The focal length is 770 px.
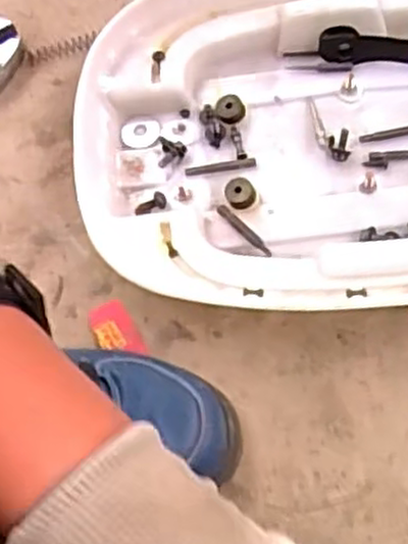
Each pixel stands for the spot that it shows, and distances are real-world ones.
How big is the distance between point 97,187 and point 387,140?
20.3 cm

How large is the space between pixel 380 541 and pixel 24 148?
360mm

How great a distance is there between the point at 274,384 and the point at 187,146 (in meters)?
0.178

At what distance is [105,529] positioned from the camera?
0.686ft

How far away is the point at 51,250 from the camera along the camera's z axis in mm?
545

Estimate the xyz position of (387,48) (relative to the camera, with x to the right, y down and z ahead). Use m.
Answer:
(0.134, -0.164, 0.549)

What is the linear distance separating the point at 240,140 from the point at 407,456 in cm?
24.1

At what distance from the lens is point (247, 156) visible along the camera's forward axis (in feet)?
1.778

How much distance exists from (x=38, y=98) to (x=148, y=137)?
10.0 centimetres

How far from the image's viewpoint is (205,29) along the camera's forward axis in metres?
0.563

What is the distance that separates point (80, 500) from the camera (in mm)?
211

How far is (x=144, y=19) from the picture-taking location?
1.831 ft

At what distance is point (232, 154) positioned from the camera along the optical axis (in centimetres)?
54.3

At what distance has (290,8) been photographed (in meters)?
0.561

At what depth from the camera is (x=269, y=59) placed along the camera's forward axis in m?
0.568

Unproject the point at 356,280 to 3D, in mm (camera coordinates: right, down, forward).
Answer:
(95, 5, 474)

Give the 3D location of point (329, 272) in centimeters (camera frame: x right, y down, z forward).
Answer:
(7.9, 0.0, 47.7)
